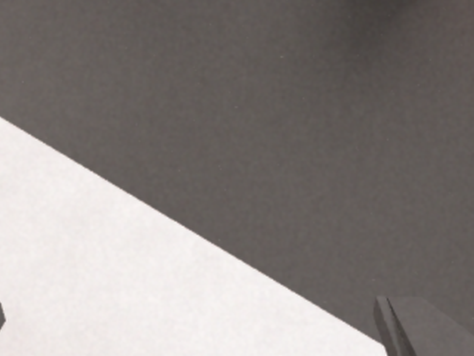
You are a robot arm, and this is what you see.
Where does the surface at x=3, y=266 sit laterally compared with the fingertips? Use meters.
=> left: 0.192 meters
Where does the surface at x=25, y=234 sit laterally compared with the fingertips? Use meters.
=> left: 0.182 meters
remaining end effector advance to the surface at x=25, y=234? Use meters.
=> 0.288 meters
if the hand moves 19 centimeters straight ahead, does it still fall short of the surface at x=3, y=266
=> yes
